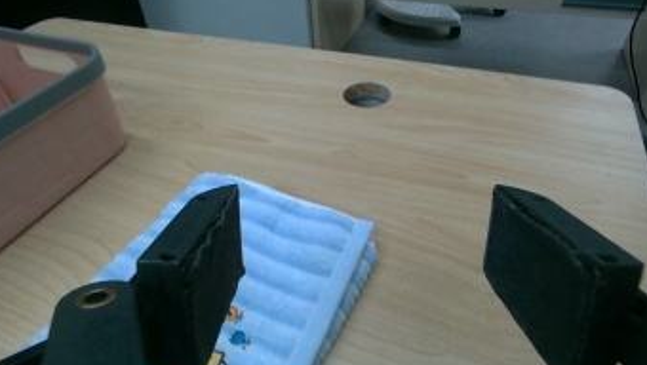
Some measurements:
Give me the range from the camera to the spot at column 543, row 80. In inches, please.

17.0 in.

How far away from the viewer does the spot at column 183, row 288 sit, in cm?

6.7 cm.

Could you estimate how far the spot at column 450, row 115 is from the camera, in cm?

39.3 cm.

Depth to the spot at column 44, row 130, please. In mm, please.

302 mm.

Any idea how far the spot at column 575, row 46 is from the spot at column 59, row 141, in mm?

1933 mm.

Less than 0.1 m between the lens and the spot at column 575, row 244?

Yes.

